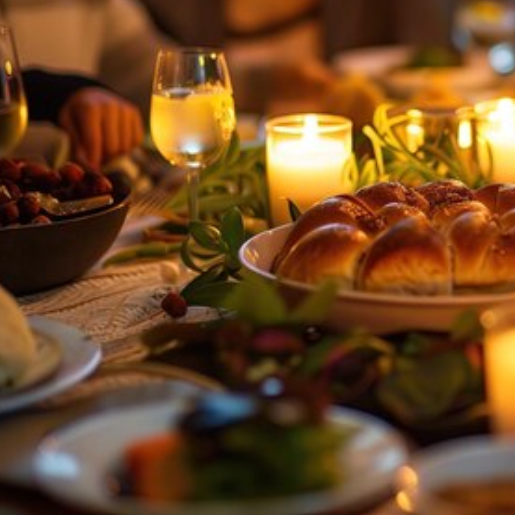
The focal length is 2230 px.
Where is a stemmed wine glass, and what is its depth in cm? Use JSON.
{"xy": [192, 110], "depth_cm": 197.7}
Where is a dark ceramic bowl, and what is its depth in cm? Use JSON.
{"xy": [39, 248], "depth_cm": 184.1}
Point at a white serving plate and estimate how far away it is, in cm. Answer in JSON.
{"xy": [417, 307], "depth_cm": 164.2}
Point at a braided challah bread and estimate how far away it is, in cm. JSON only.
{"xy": [454, 240], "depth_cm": 168.7}
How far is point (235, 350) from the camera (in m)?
1.570
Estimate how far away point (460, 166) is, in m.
2.023
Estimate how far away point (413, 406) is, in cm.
154.6
